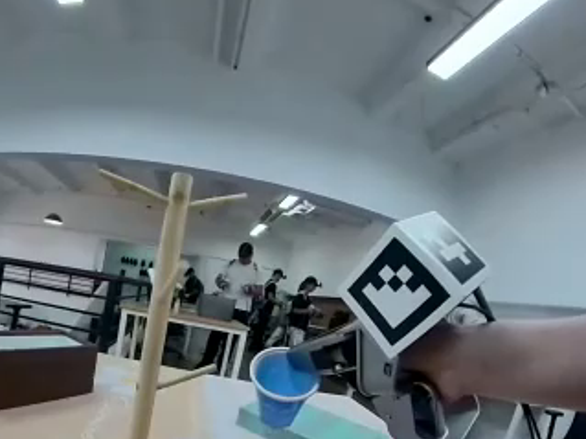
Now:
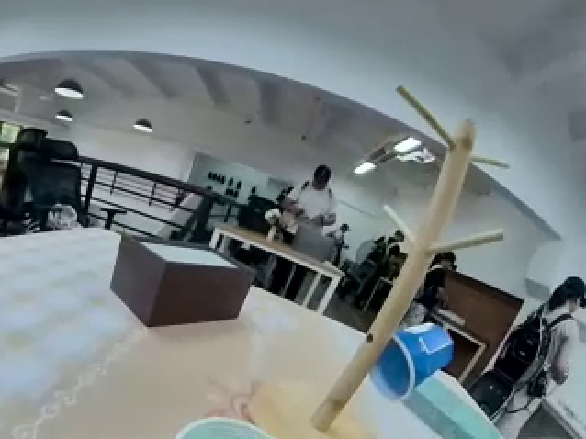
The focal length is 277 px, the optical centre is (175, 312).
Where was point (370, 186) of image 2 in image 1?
[271, 245]
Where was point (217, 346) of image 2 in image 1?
[57, 419]
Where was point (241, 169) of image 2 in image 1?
[150, 250]
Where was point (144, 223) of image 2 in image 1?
[55, 314]
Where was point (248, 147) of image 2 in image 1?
[153, 229]
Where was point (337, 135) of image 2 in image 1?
[231, 206]
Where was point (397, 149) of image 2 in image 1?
[282, 207]
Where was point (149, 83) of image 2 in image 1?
[55, 179]
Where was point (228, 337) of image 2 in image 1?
[73, 410]
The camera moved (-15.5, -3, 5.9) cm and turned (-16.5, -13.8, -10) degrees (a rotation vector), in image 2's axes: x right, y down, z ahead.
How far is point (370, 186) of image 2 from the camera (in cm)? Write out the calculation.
Same point in image 1: (271, 245)
Lens distortion: too large to triangulate
Depth: about 411.0 cm
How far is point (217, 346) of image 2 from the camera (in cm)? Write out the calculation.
Same point in image 1: (57, 419)
Lens distortion: too large to triangulate
Depth: about 39.2 cm
